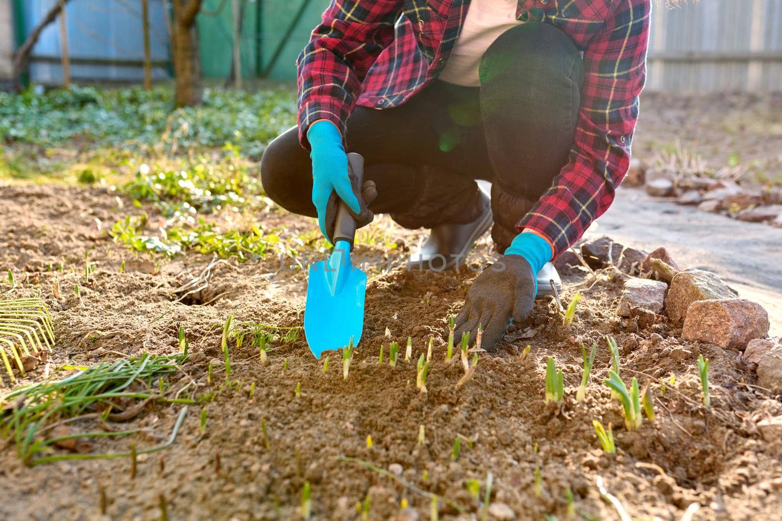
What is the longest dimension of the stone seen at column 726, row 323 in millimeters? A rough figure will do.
I'd say 108 millimetres.

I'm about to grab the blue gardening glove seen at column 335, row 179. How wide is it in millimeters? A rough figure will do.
My estimate is 80 millimetres.

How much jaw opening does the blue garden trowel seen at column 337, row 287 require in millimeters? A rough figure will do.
Around 76 millimetres, I'd say.

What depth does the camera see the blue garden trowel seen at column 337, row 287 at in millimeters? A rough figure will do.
About 1192 millimetres from the camera.

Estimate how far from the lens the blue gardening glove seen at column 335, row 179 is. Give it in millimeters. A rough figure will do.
The camera is 1227 millimetres from the blue gardening glove seen at column 335, row 179.

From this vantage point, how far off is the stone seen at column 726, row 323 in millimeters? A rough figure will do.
The stone seen at column 726, row 323 sits about 1170 millimetres away.

